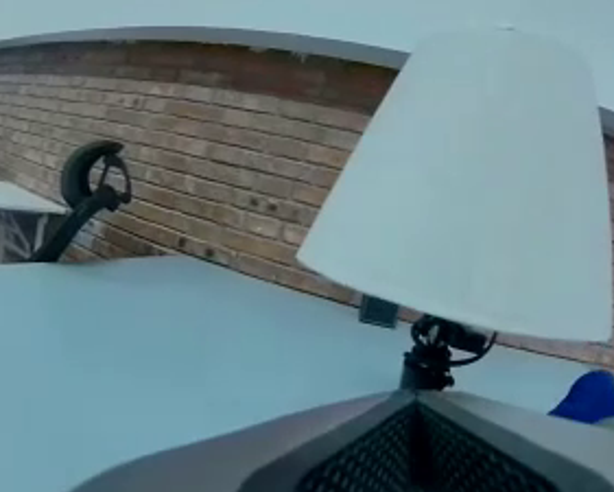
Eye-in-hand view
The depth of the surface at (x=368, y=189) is 17.3 cm.
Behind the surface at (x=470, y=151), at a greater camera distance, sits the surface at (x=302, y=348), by 45.1 cm.
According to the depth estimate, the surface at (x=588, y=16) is 55.4 cm from the camera.
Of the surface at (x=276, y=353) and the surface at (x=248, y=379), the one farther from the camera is the surface at (x=276, y=353).
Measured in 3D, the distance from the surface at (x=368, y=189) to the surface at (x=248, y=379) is 37.8 cm.
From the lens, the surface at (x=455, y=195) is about 14.3 cm away.
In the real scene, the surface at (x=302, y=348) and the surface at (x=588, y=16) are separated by 110.8 cm, point to point.
